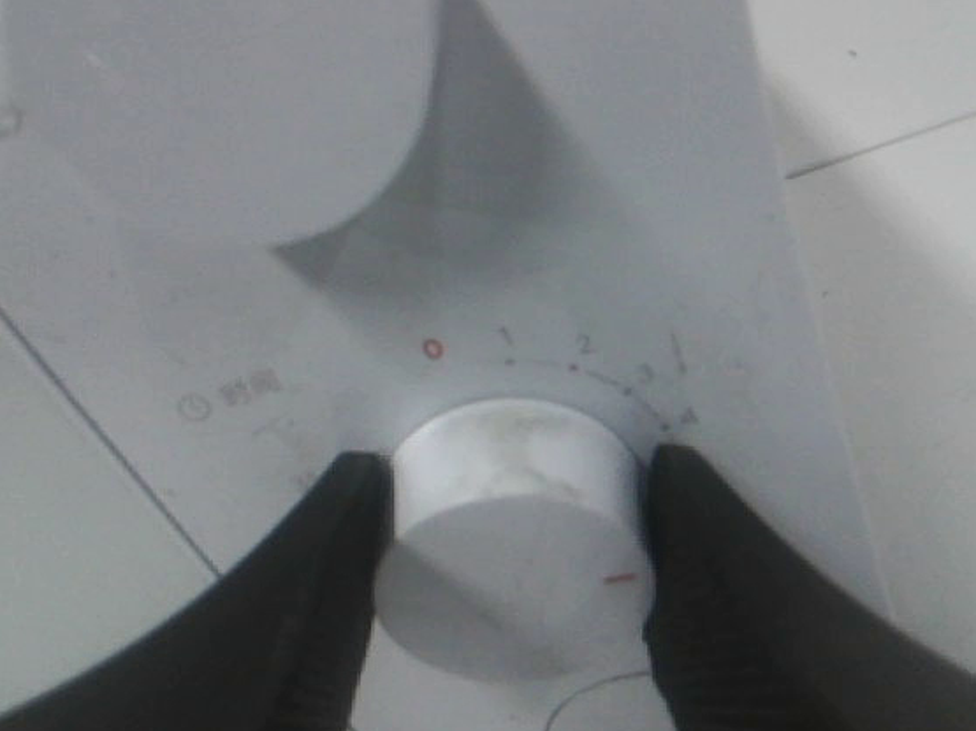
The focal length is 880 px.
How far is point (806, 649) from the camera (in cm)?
7.3
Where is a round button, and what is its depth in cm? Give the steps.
Pixel: (220, 57)
Endpoints: (11, 71), (433, 71)
Size in the image = 433 - 11 = 422 px
Physical size ~ 3.6 cm
Depth = focal length * physical size / size in the image = 880 * 3.6 / 422 = 7.5 cm
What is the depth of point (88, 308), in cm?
10.8
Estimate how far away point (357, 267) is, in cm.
10.5
